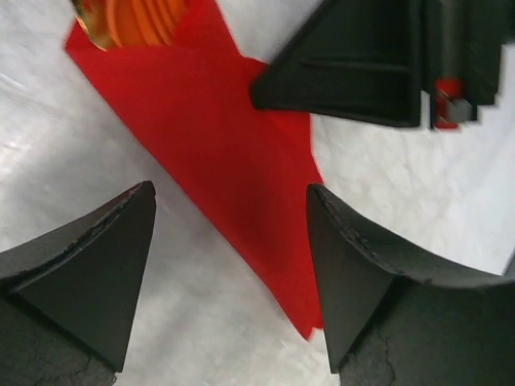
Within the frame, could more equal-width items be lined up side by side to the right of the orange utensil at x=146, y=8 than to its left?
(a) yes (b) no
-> a
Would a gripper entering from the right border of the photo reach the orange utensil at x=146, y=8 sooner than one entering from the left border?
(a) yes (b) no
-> b
